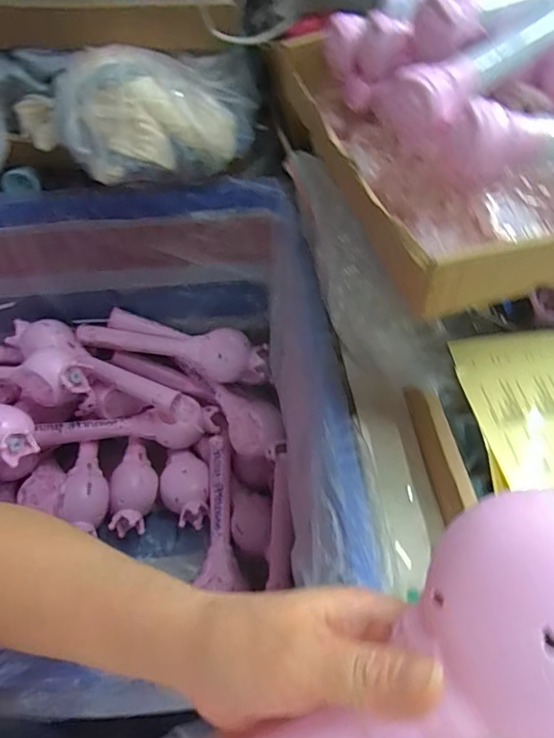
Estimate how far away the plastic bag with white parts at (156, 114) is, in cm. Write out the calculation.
Endpoints: (54, 114), (256, 114)
Actual size ≈ 25.5 cm
Apparent size = 256 − 54 = 202 px
Focal length ≈ 520 px
Depth = focal length × actual size / apparent size = 520 × 25.5 / 202 = 65.6 cm
